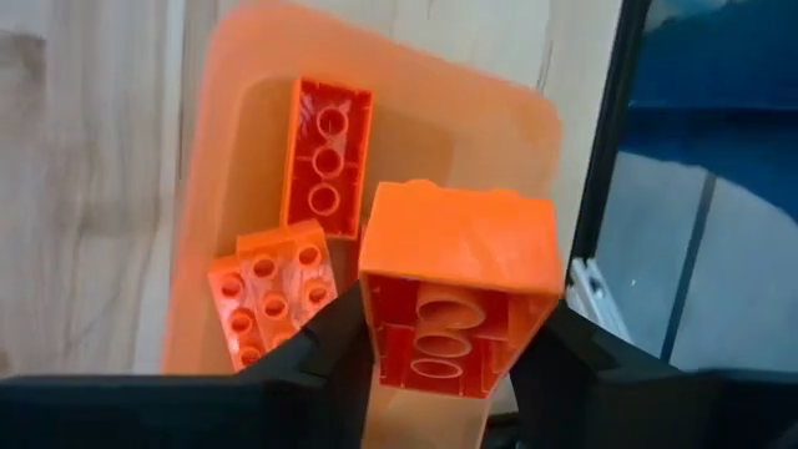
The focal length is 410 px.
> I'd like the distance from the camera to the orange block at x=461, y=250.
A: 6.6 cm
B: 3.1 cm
A
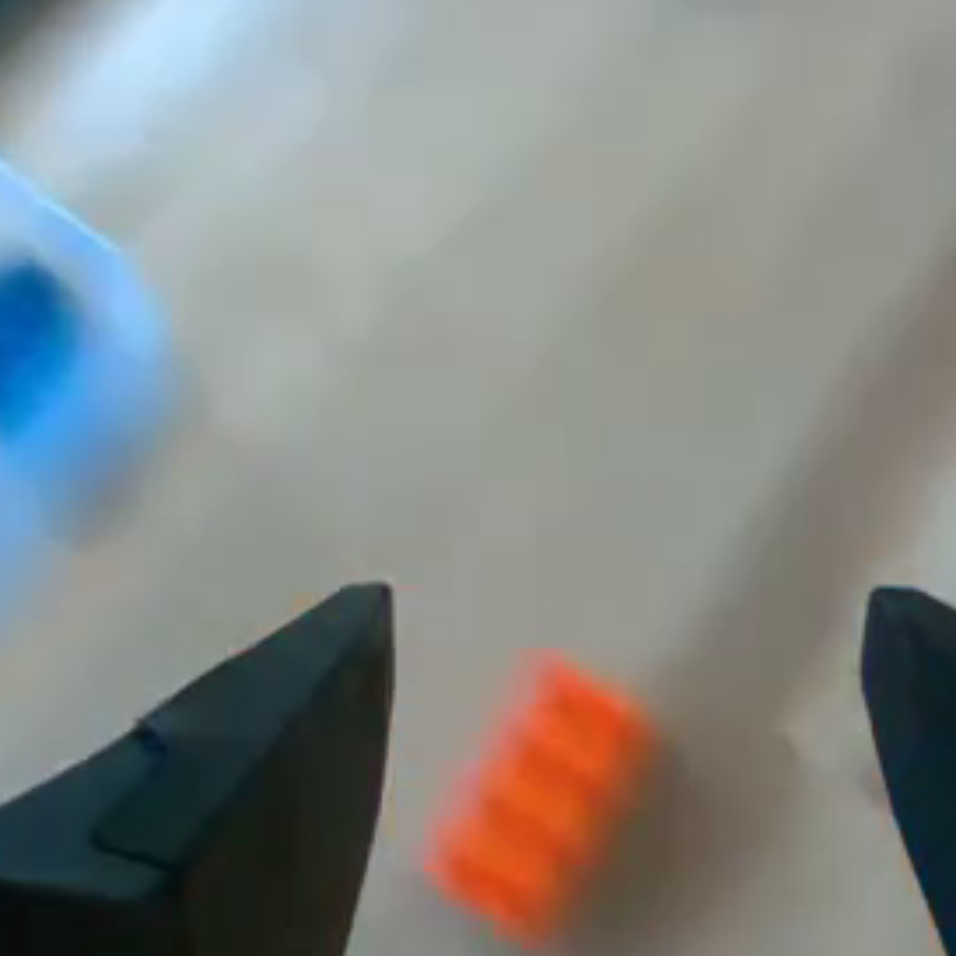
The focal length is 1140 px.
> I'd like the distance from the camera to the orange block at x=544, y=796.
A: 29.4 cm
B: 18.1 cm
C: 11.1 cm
A
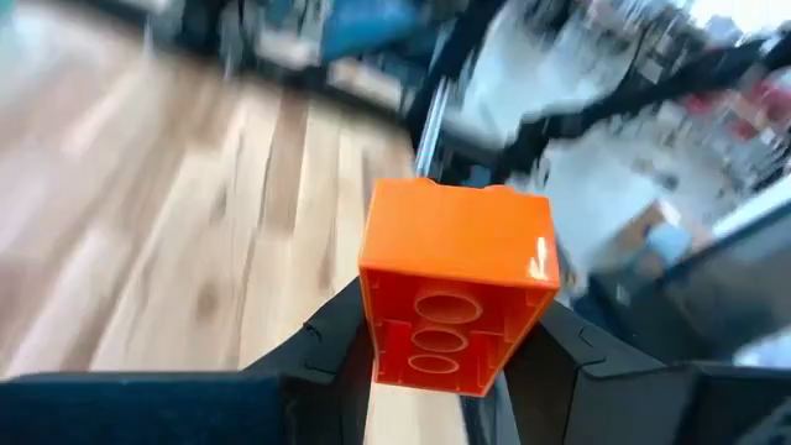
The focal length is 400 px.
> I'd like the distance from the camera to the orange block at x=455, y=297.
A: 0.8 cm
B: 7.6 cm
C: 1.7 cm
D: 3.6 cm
B
